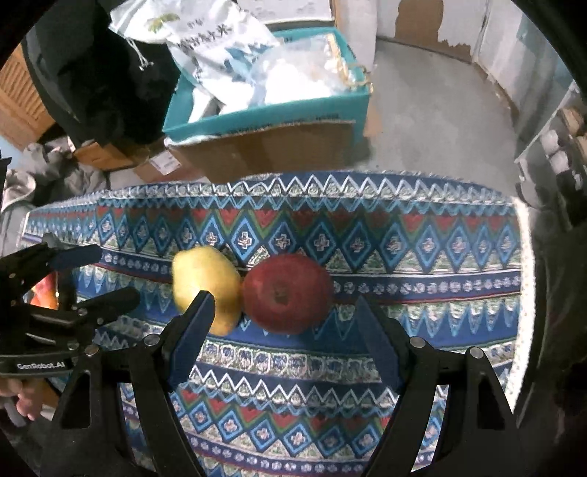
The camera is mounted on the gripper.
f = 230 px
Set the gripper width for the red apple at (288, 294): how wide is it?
69 mm

